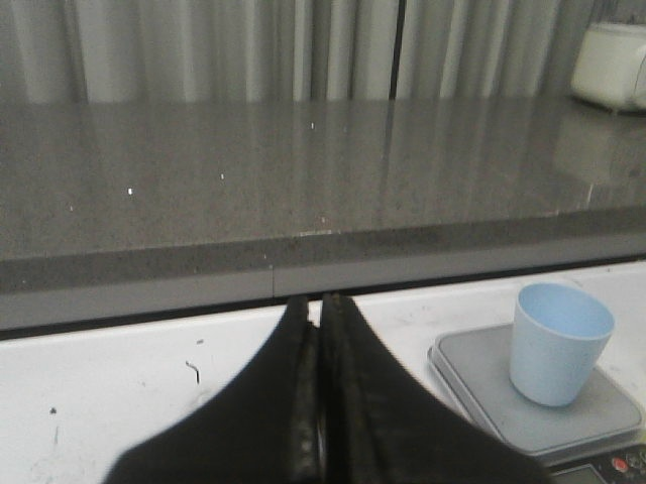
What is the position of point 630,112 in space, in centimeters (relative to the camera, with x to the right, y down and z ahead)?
(69.0, -24.2, 112.4)

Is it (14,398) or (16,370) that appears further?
(16,370)

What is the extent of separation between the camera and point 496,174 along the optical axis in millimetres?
758

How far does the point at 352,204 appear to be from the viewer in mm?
645

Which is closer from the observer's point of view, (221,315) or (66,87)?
(221,315)

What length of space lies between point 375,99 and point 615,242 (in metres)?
0.651

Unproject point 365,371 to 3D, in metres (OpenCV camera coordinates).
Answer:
(0.007, 0.026, 0.084)

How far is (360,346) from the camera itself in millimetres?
95

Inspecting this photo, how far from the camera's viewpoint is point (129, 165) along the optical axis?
2.417 feet

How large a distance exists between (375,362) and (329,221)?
51.1cm

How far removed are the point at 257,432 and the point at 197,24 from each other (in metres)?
1.082

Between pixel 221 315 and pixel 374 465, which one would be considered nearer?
pixel 374 465

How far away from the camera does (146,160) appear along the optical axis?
761 mm

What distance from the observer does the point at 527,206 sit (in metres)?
0.659

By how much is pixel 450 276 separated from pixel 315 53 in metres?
0.680

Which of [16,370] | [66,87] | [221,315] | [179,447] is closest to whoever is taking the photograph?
[179,447]

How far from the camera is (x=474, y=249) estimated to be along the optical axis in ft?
2.093

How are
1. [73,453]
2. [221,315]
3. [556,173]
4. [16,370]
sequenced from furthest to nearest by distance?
[556,173] > [221,315] > [16,370] > [73,453]

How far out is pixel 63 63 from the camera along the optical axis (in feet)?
3.343

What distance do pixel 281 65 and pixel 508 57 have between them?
22.52 inches

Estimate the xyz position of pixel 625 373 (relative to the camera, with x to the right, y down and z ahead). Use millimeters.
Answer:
(314, 161, 520)

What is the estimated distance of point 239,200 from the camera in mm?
645

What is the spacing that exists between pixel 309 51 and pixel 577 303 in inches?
33.52
